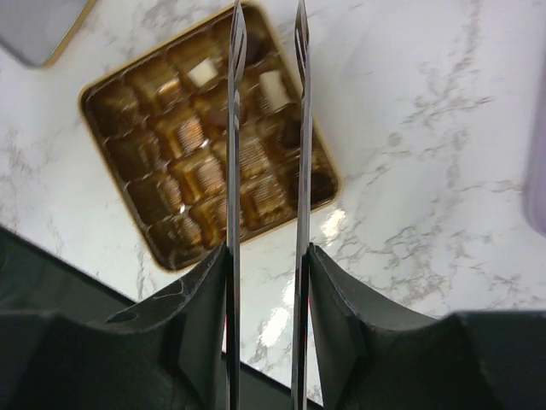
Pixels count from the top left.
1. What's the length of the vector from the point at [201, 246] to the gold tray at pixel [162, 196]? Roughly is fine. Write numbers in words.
Six centimetres.
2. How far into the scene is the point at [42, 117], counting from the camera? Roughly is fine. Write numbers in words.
Thirty-five centimetres.
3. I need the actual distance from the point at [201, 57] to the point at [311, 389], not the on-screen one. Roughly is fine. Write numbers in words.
Thirty-five centimetres.
